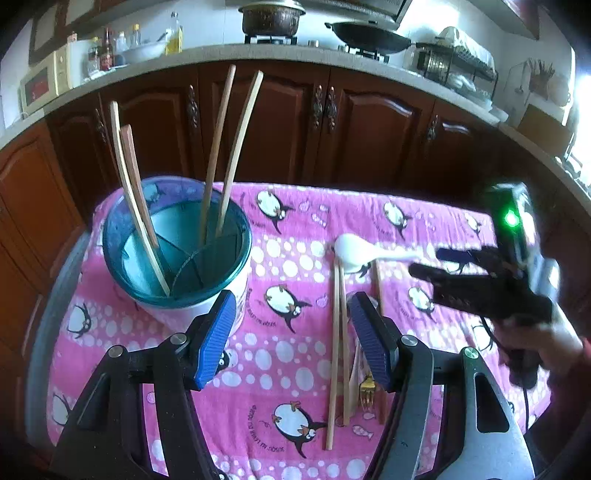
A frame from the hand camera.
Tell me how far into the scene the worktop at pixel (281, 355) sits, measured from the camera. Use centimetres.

That's 21.6 centimetres.

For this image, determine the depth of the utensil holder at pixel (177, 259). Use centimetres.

Looks like 20.0 centimetres.

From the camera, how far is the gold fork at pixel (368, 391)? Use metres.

Approximately 0.191 metres.

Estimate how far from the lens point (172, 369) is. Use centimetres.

The camera is 6.1 centimetres from point (172, 369).

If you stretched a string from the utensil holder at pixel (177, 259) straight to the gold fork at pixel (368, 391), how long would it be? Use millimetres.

roughly 236 millimetres

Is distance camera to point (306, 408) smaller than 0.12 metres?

No

